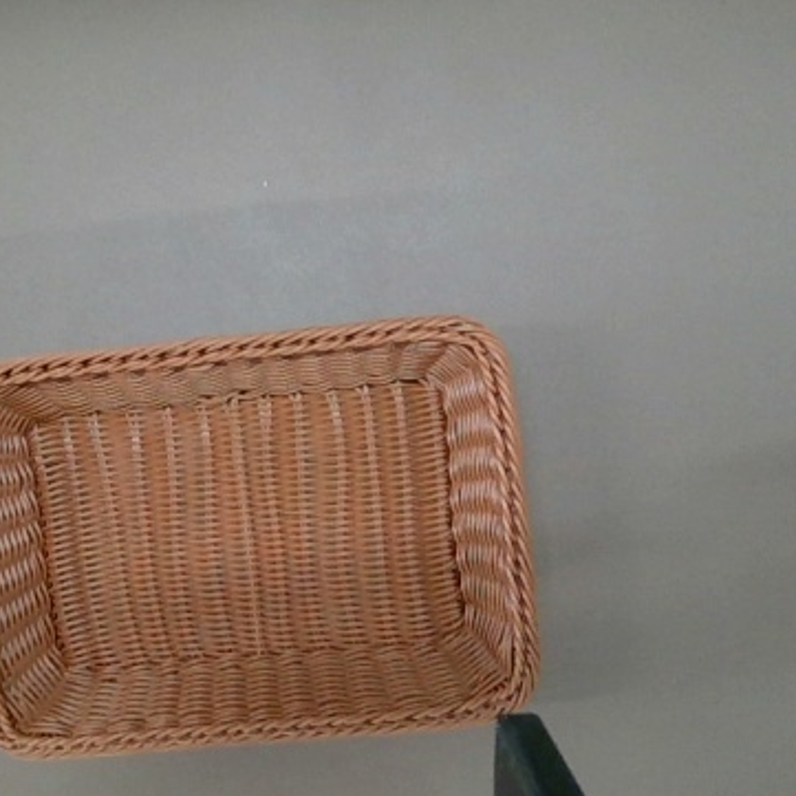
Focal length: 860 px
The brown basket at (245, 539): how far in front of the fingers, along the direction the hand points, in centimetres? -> 38.5 cm
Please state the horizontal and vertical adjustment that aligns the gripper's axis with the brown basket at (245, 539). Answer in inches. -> 1.0 in to the left, then 2.1 in down
